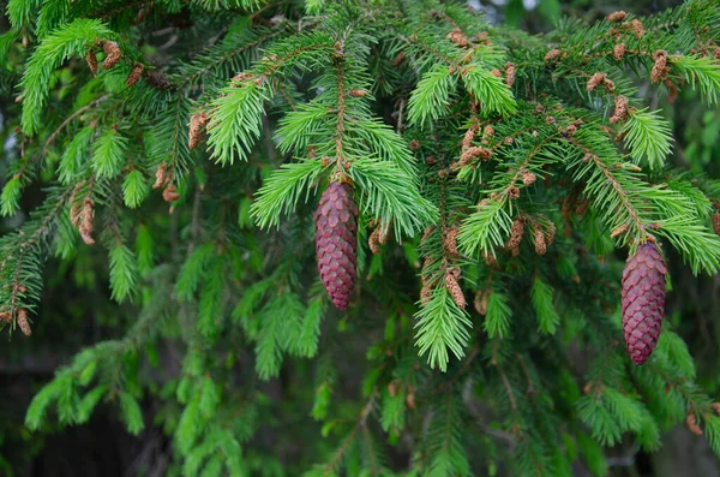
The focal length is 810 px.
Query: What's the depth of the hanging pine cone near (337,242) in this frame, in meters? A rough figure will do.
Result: 0.54m
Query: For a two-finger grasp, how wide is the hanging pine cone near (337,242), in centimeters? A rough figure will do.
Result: 3cm
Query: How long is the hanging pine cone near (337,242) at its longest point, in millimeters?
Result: 84mm
